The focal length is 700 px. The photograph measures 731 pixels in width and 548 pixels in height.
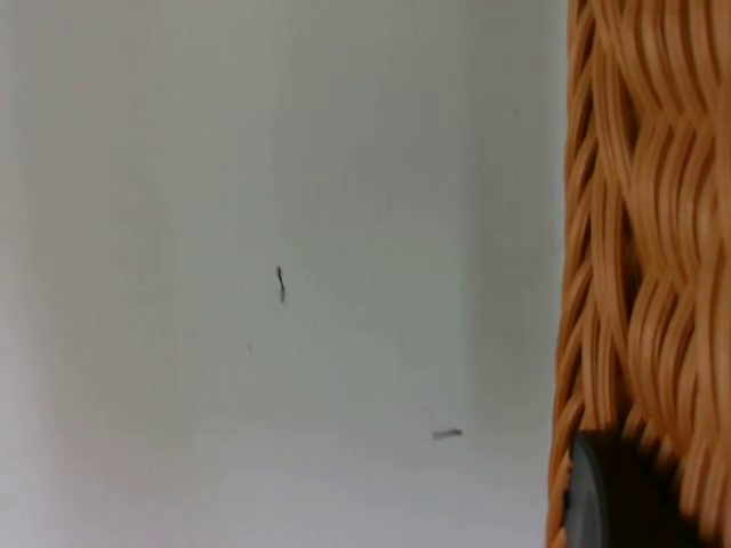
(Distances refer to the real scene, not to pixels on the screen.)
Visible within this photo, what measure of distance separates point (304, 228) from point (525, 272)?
10.6 cm

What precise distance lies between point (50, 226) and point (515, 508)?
0.764 feet

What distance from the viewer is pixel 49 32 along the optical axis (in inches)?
9.34

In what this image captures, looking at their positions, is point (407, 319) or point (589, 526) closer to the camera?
point (589, 526)

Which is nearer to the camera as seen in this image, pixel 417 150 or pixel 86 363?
pixel 86 363

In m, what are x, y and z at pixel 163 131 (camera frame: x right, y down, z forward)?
(-0.074, -0.056, 0.254)

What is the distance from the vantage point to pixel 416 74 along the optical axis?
0.945 feet

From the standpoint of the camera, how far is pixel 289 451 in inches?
11.17

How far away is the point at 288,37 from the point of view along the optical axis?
0.875 feet

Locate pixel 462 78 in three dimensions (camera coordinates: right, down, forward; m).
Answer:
(0.039, -0.088, 0.296)

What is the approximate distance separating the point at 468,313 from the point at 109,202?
6.06 inches

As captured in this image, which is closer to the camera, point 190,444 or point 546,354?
point 190,444

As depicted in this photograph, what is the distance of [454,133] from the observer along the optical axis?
0.297 meters

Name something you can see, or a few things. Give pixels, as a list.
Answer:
- basket wall (651, 228)

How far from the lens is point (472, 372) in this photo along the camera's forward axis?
31.3 cm

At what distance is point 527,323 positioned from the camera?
0.320 metres

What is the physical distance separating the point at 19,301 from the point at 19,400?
0.113 ft

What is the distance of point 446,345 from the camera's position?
1.005ft
